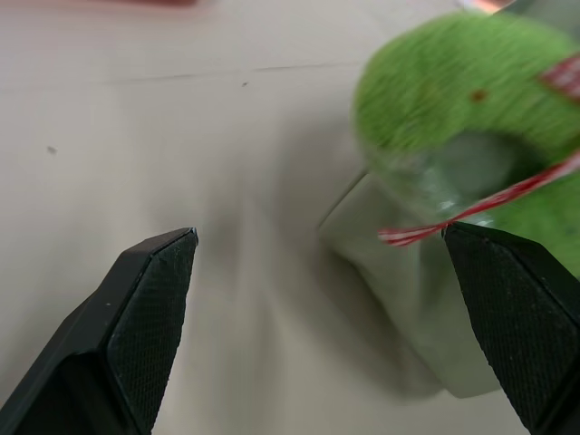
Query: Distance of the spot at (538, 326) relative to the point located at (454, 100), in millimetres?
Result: 63 mm
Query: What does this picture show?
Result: Two black gripper fingers reach over a pale surface towards a fuzzy, curved item and a striped ribbon, with a flat greyish piece beneath them.
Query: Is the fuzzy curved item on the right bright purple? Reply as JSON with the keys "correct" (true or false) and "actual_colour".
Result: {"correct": false, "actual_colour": "green"}
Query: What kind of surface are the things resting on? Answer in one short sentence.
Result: They are on a pale, off-white flat surface with a few small dark specks.
